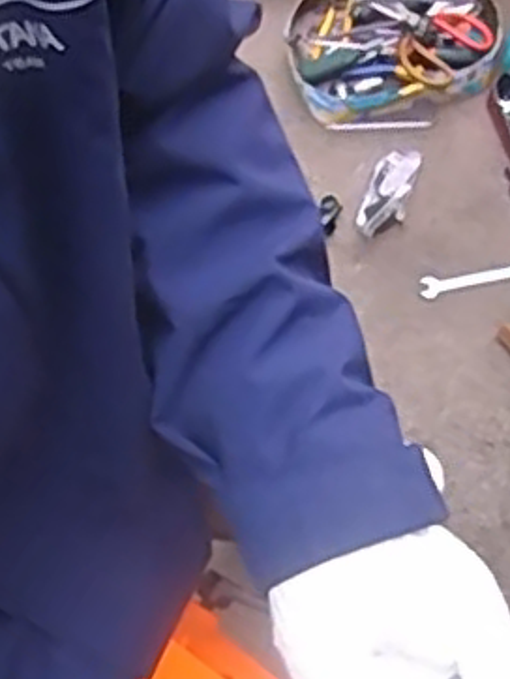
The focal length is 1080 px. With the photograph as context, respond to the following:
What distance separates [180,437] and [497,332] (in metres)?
1.069

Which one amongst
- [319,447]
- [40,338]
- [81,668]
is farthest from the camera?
[81,668]

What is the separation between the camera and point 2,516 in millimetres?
441

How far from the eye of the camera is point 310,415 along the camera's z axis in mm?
439

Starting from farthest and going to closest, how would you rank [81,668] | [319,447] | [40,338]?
1. [81,668]
2. [319,447]
3. [40,338]

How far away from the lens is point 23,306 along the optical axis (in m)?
0.371

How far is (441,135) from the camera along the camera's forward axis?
1.589m

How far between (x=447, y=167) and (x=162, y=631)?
1.140 meters

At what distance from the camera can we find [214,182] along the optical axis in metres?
0.444

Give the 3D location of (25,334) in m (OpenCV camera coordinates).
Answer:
(-0.080, -0.002, 0.379)

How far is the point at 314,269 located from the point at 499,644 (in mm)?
177

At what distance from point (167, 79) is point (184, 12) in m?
0.028

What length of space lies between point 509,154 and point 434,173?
0.113 m

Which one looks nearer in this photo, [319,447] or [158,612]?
[319,447]

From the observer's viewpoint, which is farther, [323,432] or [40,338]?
[323,432]

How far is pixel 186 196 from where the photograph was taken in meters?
0.444

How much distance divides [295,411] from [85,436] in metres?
0.089

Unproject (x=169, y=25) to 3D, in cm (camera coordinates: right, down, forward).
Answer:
(-3.4, -12.7, 43.4)

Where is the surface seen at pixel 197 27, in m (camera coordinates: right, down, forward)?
(-0.023, -0.128, 0.437)

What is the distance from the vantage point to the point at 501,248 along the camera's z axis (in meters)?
1.540

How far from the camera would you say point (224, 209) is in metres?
0.446

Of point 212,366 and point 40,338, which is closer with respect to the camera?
point 40,338

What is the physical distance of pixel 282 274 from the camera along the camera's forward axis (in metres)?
0.445
